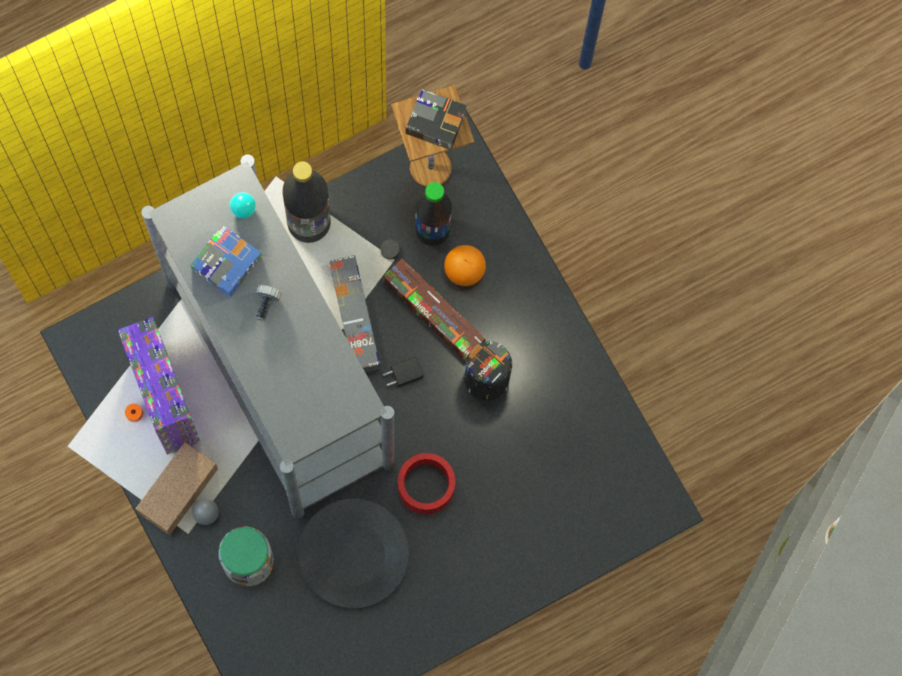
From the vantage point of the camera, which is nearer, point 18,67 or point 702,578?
point 18,67

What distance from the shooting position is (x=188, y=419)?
13.126ft

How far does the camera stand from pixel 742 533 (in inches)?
201.04

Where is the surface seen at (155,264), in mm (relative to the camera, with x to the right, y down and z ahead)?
(-622, -155, 5212)

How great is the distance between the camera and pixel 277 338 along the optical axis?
3793 millimetres

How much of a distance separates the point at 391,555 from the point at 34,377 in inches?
50.78

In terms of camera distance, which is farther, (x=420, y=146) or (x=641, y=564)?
(x=641, y=564)

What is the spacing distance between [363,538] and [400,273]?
1.511 feet

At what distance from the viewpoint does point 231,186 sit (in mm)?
3848

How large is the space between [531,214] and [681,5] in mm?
578

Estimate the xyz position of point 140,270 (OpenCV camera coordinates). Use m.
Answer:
(-0.655, -0.142, 5.209)

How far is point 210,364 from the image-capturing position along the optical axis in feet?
13.88

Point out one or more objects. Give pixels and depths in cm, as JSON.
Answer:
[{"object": "plate", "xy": [353, 553], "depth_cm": 415.8}, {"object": "bottle", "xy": [307, 203], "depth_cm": 408.4}]

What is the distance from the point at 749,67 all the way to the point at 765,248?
40.6 centimetres

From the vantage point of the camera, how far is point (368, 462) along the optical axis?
4179mm

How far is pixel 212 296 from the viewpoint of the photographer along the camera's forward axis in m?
3.81

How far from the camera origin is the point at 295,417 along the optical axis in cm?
376.5
